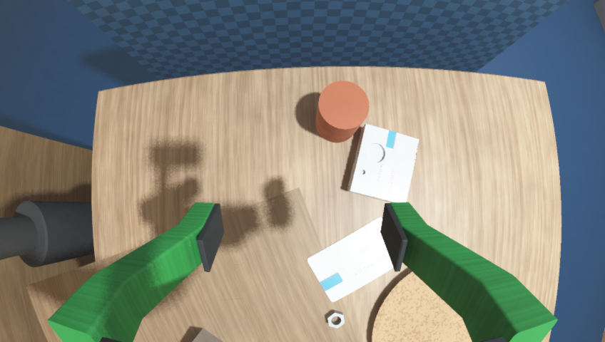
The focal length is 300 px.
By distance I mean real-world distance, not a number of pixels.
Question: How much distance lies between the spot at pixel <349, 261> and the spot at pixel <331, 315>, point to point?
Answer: 2.3 inches

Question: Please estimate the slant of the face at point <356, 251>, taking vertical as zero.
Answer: 90°

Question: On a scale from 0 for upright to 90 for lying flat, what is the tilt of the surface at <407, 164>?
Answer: 90°

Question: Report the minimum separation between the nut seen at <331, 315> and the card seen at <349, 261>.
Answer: 0.4 inches

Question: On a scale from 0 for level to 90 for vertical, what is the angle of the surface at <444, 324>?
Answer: 0°

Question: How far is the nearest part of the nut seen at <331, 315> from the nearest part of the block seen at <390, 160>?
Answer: 4.8 inches

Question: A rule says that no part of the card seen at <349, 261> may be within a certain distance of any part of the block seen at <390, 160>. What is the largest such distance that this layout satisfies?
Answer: 0.7 inches

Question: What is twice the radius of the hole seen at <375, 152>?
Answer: 0.8 inches

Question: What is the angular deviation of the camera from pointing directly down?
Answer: 5°

